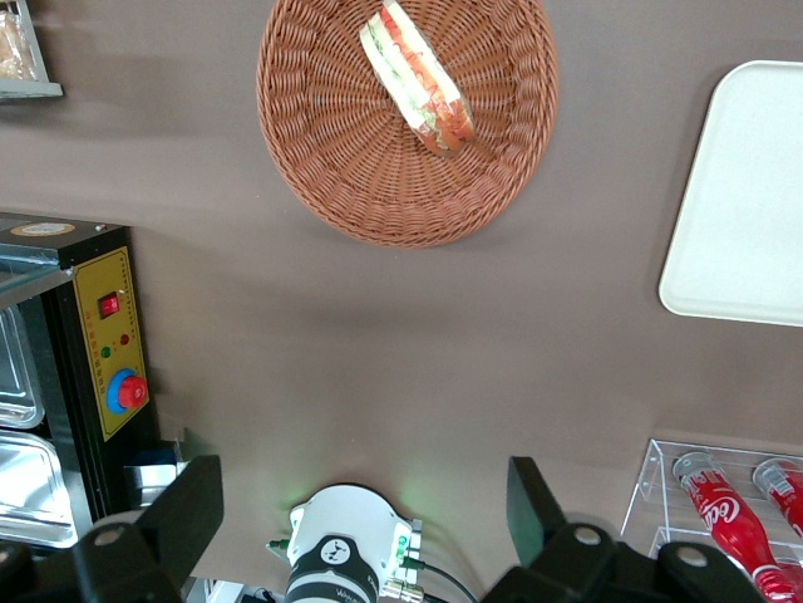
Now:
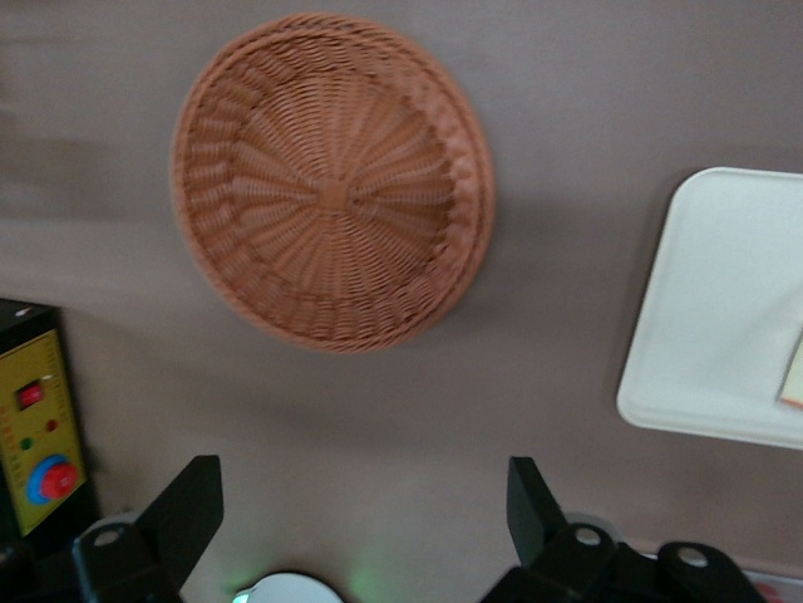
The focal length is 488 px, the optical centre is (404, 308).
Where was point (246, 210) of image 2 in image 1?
[321, 117]
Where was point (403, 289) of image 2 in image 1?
[466, 189]
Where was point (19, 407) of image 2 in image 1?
[100, 315]
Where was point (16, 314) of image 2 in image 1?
[96, 228]
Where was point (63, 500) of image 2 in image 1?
[135, 413]
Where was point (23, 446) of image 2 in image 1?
[103, 354]
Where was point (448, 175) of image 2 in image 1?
[511, 76]
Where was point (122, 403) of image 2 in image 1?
[186, 322]
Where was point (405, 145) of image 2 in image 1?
[472, 49]
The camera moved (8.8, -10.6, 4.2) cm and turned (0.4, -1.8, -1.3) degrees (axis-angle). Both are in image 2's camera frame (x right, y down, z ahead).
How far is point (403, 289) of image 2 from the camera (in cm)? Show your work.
Match in image 1: (466, 189)
Lens distortion: small
Corrected for the turn = (466, 189) rotated by (-0.4, 1.8, 1.3) degrees = (484, 194)
Parallax in y = 194 − 289 = -95 px
Pixels from centre = 194 − 308 = -114 px
Depth = (focal length × move down − pixels from centre × move ahead) / parallax = (488 × (-10.6) − (-114) × 4.2) / (-95) = (-5172.8 − (-478.8)) / (-95) = -4694 / (-95) = 49.4 cm
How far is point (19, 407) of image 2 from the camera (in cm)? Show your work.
Match in image 1: (100, 315)
Lens distortion: small
Corrected for the turn = (100, 315) rotated by (-0.4, 1.8, 1.3) degrees = (121, 312)
Parallax in x = 121 − 19 = 102 px
Pixels from centre = 121 − 404 = -283 px
Depth = (focal length × move right − pixels from centre × move ahead) / parallax = (488 × 8.8 − (-283) × 4.2) / 102 = (4294.4 − (-1188.6)) / 102 = 5483 / 102 = 53.8 cm
